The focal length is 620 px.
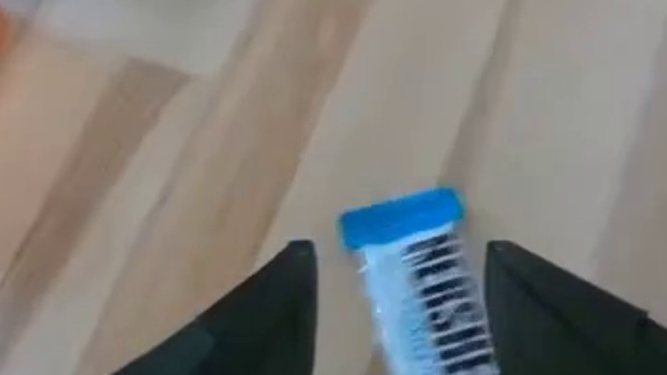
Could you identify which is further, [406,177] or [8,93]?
[8,93]

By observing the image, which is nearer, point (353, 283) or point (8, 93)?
point (353, 283)

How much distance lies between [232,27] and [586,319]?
179mm

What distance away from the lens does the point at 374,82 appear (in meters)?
0.199

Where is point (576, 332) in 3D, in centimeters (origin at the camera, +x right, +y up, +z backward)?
(2.9, -1.7, -7.2)

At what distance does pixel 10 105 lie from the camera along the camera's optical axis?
24.2 centimetres

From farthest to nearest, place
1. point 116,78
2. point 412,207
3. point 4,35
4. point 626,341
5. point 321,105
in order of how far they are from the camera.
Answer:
point 4,35
point 116,78
point 321,105
point 412,207
point 626,341

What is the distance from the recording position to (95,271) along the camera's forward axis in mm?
208

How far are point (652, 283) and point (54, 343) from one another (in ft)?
0.595

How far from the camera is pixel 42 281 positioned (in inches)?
8.37

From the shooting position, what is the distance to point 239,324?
0.074 metres

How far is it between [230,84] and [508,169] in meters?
0.100

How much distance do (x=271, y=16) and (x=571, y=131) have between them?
11.1 cm

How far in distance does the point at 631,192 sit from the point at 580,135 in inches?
0.83

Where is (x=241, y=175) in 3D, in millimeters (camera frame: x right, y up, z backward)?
(-30, 4, -202)

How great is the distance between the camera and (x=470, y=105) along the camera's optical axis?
0.187 m

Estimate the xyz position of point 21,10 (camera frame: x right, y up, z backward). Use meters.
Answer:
(-0.132, 0.075, -0.258)

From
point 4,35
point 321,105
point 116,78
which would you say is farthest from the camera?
point 4,35

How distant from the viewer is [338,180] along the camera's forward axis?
19.2cm

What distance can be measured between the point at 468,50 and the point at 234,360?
15.1 centimetres

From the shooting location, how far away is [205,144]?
210 millimetres

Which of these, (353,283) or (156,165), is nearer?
(353,283)

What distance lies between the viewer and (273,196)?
0.645 feet
